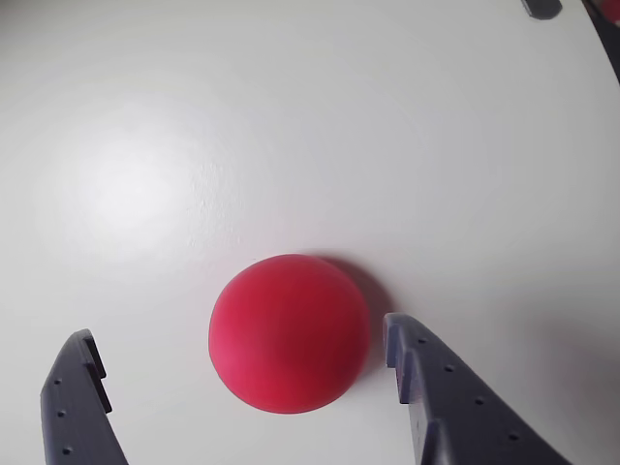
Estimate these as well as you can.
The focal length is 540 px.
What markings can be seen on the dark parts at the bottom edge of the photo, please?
Small round dots
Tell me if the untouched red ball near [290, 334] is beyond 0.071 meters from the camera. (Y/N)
Y
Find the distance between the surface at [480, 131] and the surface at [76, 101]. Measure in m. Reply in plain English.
About 0.195 meters, straight-line.
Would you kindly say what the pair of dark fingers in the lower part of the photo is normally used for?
Gripping and holding objects
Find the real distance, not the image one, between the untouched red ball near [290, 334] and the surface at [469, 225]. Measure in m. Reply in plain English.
0.098 meters
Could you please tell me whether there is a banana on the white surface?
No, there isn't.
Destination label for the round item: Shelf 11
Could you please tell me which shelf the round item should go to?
Shelf 11
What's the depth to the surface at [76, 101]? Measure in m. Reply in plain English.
0.222 meters, roughly.
